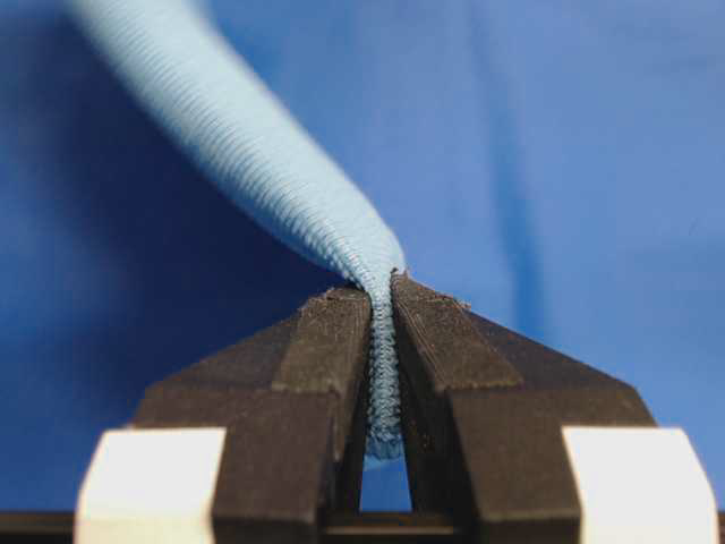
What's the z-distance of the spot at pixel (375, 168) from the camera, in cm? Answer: Approximately 30.9 centimetres.
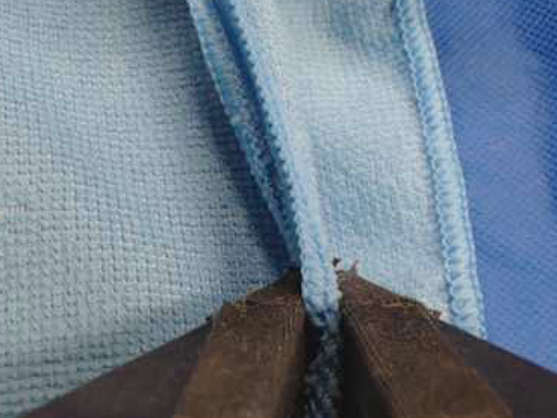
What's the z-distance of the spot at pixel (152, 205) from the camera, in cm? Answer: Approximately 17.1 centimetres.
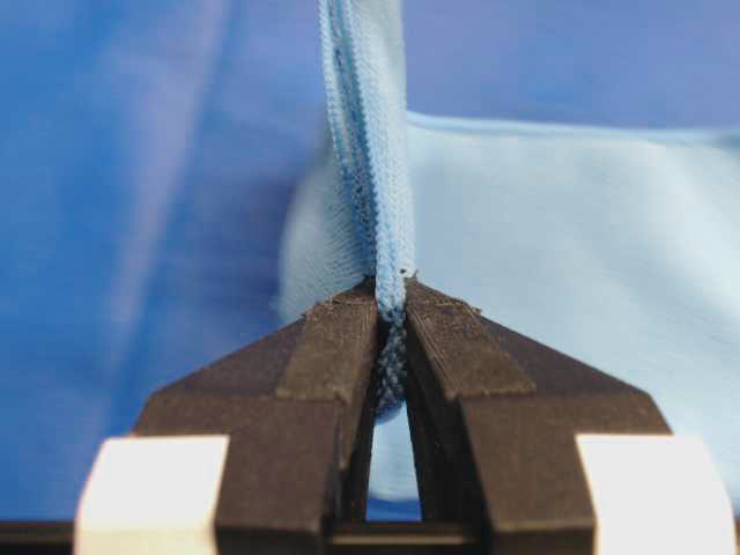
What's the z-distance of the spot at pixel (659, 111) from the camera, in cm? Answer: Approximately 27.8 centimetres.
